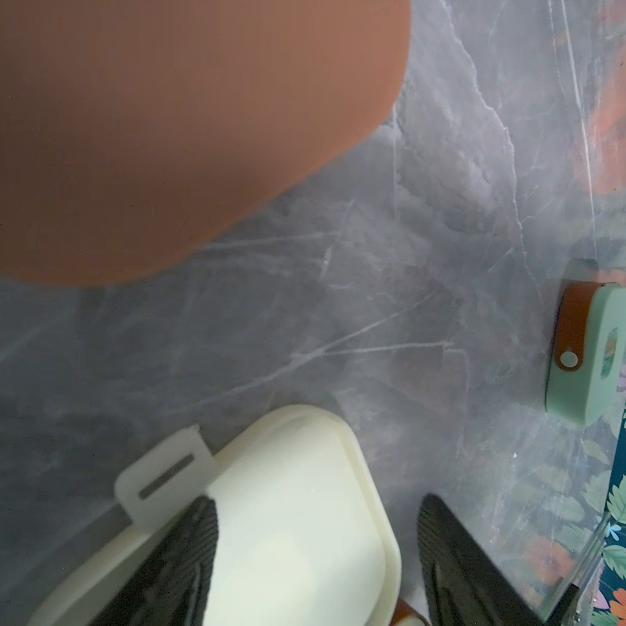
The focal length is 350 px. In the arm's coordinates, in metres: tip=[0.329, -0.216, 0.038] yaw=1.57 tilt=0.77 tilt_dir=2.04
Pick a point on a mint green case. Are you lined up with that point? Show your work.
Mint green case: at (582, 389)
Where the gripper would land if lowered vertically: (278, 474)
Error right in the image ≈ 0.261 m
Error up in the image ≈ -0.029 m, after correcting for the viewing angle (in raw pixels, the point is above the landing spot)
Image right, in the arm's axes = (cos(yaw), sin(yaw)) = (cos(1.57), sin(1.57)) = (0.001, 1.000)
Image up, in the arm's axes = (-sin(yaw), cos(yaw)) = (-1.000, 0.001)
Move = error right × image right + error up × image up = 0.261 × (0.001, 1.000) + (-0.029) × (-1.000, 0.001) = (0.029, 0.261) m
Target = tip + move = (0.329, -0.216) + (0.029, 0.261) = (0.358, 0.045) m
Length of the move = √(0.029² + 0.261²) = 0.263 m
Lined up (within 0.02 m)? 0.263 ≥ 0.02, so no
